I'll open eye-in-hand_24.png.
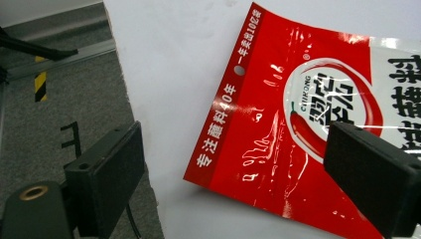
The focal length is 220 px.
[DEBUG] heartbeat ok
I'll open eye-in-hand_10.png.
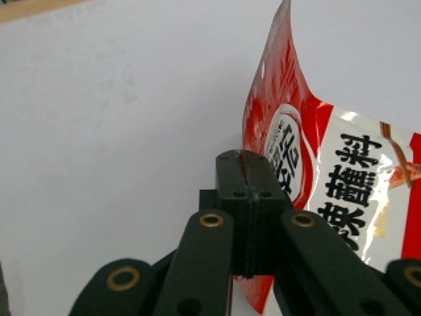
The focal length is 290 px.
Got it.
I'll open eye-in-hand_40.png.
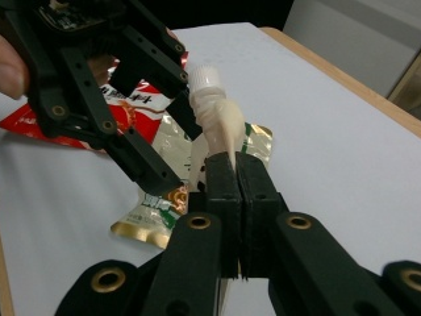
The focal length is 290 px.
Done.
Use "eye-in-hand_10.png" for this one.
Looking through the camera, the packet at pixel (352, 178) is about 13.2 centimetres away.
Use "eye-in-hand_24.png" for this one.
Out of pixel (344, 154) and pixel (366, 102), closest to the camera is pixel (344, 154).
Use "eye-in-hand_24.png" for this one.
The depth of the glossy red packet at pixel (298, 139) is 13.4 centimetres.
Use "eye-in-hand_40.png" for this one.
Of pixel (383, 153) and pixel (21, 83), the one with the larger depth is pixel (383, 153).
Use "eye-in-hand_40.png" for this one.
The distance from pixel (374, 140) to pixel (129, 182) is 32.0 centimetres.
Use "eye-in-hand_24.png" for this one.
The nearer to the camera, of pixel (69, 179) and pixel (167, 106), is pixel (69, 179).
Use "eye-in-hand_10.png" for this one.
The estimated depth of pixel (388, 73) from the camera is 27.4 centimetres.
